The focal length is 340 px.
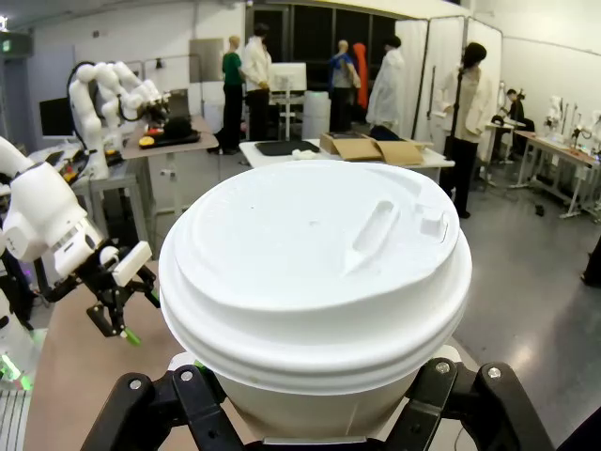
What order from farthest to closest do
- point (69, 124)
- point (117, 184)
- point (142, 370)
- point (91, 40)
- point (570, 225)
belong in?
point (91, 40) > point (570, 225) > point (69, 124) > point (117, 184) > point (142, 370)

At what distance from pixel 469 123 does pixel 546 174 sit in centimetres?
257.8

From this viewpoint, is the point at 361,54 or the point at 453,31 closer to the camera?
the point at 453,31

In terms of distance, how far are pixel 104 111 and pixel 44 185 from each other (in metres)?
2.390

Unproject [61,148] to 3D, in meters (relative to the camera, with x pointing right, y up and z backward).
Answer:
(-2.063, 0.739, -2.388)

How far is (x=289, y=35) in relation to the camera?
5415 millimetres

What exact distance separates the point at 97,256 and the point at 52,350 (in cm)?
36.7

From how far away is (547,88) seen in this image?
3919 millimetres

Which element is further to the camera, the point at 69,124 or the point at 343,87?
the point at 343,87

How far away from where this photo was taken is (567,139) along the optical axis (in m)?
3.414

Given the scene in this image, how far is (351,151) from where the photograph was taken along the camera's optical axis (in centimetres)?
174.2

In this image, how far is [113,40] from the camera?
445.4 centimetres

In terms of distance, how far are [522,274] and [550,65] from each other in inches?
150.62

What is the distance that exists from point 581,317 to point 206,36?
636.7 cm

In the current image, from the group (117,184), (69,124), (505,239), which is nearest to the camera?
(117,184)

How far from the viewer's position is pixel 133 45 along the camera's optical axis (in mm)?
4662

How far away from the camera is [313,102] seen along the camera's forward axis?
15.228 ft

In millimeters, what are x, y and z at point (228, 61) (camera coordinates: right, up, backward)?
(-986, 2380, -4241)

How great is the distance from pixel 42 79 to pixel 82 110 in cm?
434.8

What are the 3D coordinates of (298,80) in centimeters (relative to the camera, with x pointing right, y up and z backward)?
(-3.2, 232.4, -482.0)

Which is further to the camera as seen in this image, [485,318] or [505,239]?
[505,239]

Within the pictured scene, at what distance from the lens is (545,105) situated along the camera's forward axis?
401.9 cm

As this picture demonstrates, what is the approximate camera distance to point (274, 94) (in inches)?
194.43
